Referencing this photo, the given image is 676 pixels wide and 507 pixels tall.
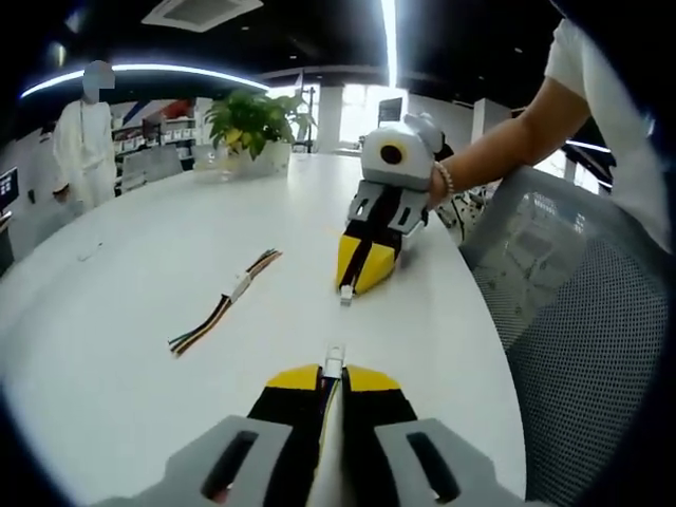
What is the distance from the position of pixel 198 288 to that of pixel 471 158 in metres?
0.387

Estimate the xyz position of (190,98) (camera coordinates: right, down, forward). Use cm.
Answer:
(-406.3, -461.8, 396.4)

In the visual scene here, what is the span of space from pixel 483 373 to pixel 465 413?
39mm

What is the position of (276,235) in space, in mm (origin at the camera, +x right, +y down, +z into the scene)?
(-79, -37, 293)

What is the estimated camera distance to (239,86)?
169.16 inches

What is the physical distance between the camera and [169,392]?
9.3 cm

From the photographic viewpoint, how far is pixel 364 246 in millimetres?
209

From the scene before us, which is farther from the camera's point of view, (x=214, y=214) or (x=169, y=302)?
(x=214, y=214)

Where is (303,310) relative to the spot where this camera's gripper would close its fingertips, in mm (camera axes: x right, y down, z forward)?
(-23, -13, 51)

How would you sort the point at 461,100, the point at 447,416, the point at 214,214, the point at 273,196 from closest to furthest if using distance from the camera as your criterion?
the point at 447,416, the point at 214,214, the point at 273,196, the point at 461,100

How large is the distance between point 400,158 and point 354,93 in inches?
228.29

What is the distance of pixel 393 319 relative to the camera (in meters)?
0.172

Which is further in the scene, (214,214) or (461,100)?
(461,100)

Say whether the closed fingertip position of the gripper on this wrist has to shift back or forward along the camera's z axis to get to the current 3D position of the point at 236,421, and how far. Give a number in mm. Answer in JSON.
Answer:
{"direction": "back", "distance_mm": 75}

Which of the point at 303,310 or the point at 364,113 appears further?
the point at 364,113

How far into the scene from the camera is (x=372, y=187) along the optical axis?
0.775 ft

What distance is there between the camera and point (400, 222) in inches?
8.14

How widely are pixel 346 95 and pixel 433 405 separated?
600.1cm

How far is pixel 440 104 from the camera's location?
12.863 feet

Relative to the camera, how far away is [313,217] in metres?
0.358

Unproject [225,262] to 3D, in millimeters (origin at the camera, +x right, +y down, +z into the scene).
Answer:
(-121, 0, 225)

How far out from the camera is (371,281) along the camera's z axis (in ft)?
0.634

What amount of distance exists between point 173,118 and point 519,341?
22.638ft

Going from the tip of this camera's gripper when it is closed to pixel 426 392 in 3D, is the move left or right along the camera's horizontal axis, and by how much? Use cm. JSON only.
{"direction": "right", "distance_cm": 6.0}

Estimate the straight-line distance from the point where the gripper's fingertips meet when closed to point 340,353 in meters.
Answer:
0.016

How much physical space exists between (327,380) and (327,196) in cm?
42.1

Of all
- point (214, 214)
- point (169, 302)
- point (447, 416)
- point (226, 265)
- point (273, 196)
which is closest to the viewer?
point (447, 416)
